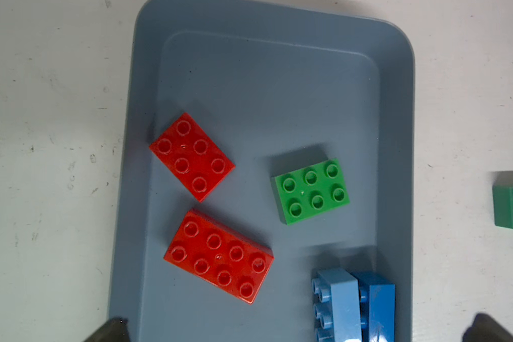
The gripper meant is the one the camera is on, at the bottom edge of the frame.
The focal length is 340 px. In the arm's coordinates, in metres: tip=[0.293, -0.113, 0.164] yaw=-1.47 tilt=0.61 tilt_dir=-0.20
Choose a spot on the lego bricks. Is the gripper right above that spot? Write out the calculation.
Lego bricks: pixel (219, 255)
Spot straight below the gripper: (259, 244)
Offset right in the image ≈ -0.026 m
Offset up in the image ≈ -0.005 m
Image right, in the arm's axes = (cos(yaw), sin(yaw)) = (cos(-1.47), sin(-1.47)) = (0.101, -0.995)
Image up, in the arm's axes = (-sin(yaw), cos(yaw)) = (0.995, 0.101)
Move = offset right × image right + offset up × image up = -0.026 × (0.101, -0.995) + (-0.005) × (0.995, 0.101) = (-0.008, 0.025) m
New position = tip + move = (0.293, -0.113) + (-0.008, 0.025) = (0.285, -0.088) m
Distance to move = √((-0.008)² + 0.025²) = 0.026 m
Lined up (within 0.02 m)? 0.026 ≥ 0.02, so no
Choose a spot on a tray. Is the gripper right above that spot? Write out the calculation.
Tray: pixel (266, 61)
Spot straight below the gripper: (259, 244)
Offset right in the image ≈ 0.006 m
Offset up in the image ≈ 0.123 m
Image right, in the arm's axes = (cos(yaw), sin(yaw)) = (cos(-1.47), sin(-1.47)) = (0.101, -0.995)
Image up, in the arm's axes = (-sin(yaw), cos(yaw)) = (0.995, 0.101)
Move = offset right × image right + offset up × image up = 0.006 × (0.101, -0.995) + 0.123 × (0.995, 0.101) = (0.123, 0.006) m
New position = tip + move = (0.293, -0.113) + (0.123, 0.006) = (0.416, -0.107) m
Distance to move = √(0.123² + 0.006²) = 0.123 m
Lined up (within 0.02 m)? 0.123 ≥ 0.02, so no
